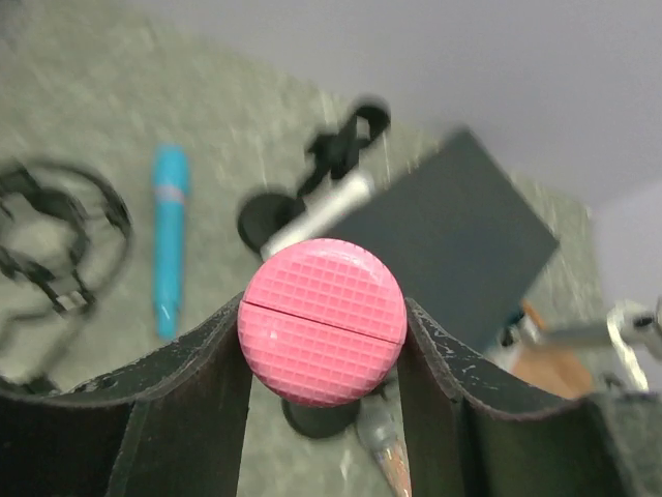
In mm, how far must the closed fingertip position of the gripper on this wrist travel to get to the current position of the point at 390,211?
536

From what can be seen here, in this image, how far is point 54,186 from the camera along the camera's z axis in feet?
1.733

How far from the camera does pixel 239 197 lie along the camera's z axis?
0.633 m

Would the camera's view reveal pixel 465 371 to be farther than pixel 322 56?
No

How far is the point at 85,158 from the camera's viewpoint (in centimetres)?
55.6

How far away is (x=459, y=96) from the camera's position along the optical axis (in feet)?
2.533

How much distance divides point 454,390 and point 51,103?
0.643m

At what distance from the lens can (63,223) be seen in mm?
520

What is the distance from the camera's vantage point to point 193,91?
659mm

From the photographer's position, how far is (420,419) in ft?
0.312

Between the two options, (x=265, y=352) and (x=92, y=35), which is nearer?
(x=265, y=352)

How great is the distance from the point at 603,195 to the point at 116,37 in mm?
1001

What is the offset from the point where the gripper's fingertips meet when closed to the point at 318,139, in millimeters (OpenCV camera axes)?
(-12, -125, 289)

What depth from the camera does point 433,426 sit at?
8.0cm

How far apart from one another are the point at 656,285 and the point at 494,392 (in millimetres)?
1020

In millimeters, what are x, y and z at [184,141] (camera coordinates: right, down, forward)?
(-201, -148, 624)

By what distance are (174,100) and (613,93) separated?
0.707m

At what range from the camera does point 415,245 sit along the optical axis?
0.671 meters

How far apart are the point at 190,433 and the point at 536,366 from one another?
799 millimetres

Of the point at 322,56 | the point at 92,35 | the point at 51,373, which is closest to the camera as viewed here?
the point at 51,373

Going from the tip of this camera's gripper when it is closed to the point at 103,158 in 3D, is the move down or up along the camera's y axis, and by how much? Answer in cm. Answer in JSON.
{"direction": "up", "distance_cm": 13.0}

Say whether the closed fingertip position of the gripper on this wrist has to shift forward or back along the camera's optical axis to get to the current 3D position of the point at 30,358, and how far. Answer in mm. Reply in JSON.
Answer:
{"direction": "forward", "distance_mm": 315}

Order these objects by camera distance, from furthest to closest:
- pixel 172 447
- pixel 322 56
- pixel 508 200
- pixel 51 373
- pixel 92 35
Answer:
1. pixel 508 200
2. pixel 322 56
3. pixel 92 35
4. pixel 51 373
5. pixel 172 447

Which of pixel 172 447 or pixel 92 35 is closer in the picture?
pixel 172 447

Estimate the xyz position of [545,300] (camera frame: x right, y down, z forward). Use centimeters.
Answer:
(41.8, 10.2, 84.8)

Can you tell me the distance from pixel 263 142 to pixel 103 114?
0.214 meters

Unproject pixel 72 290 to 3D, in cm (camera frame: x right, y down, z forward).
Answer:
(-28.5, 4.6, 50.1)
